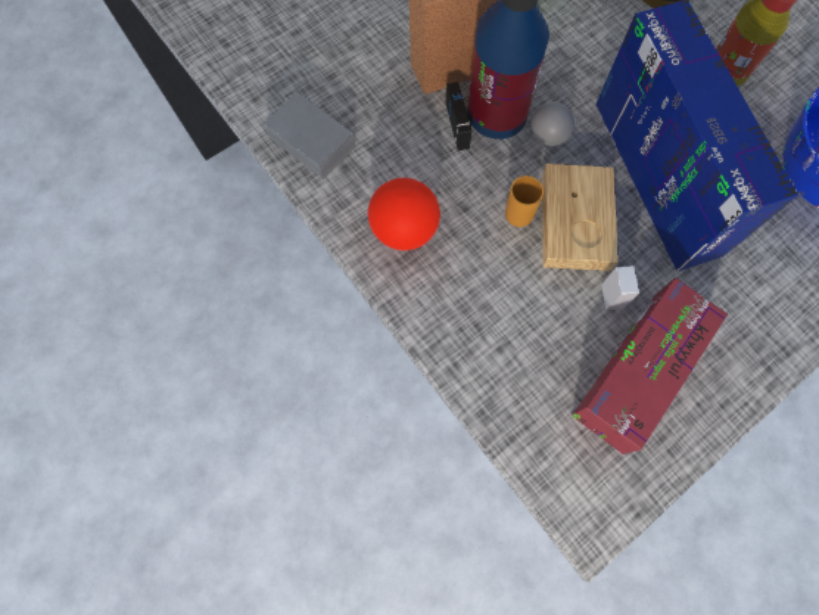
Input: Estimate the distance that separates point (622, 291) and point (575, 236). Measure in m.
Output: 0.077 meters
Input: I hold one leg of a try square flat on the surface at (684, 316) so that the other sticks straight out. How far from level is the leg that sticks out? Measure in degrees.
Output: 90°
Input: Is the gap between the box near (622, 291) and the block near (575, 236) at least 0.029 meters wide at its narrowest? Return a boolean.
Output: false
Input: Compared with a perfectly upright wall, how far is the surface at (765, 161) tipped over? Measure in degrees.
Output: 90°
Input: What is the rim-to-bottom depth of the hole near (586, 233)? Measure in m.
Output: 0.003 meters
